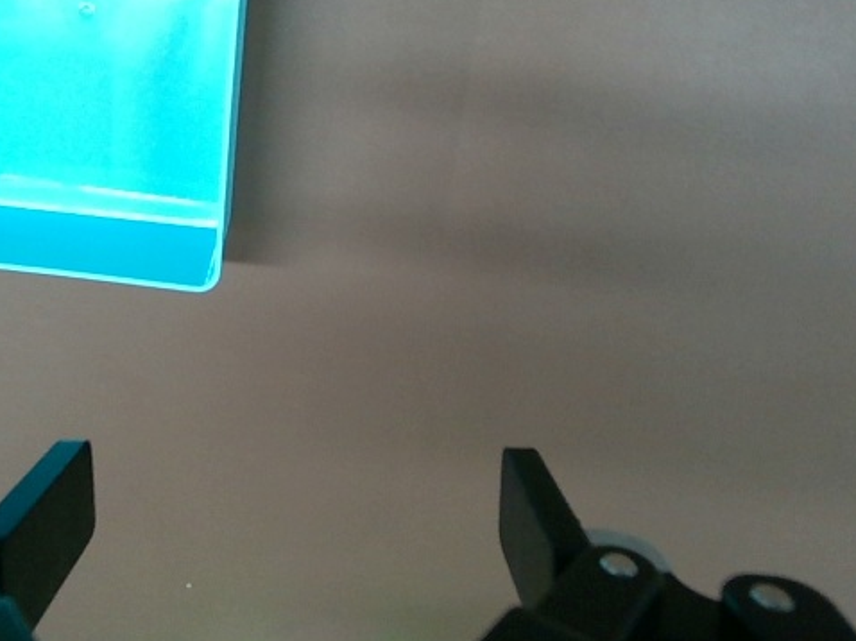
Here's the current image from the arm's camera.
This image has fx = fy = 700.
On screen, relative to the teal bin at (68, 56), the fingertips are lower.
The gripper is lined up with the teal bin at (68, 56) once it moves 187 mm to the left and 153 mm up.
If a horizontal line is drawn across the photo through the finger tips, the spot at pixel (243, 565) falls below it.
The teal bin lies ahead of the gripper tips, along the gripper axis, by 346 mm.
